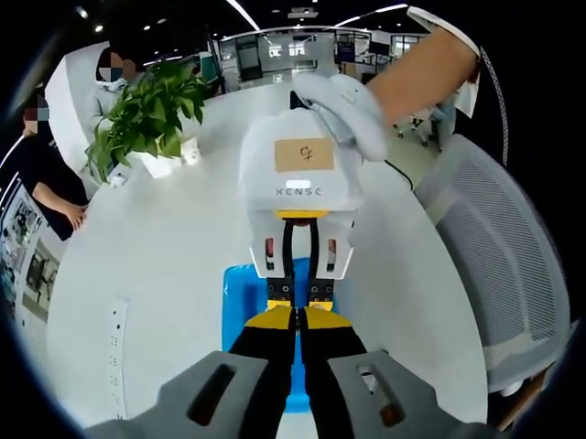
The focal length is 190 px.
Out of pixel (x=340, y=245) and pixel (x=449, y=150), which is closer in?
pixel (x=340, y=245)
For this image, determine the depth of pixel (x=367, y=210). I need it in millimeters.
323
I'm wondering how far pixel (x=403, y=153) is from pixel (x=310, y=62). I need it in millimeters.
4200
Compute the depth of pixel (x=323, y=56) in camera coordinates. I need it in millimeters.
3733
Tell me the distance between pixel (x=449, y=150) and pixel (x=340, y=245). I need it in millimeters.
313
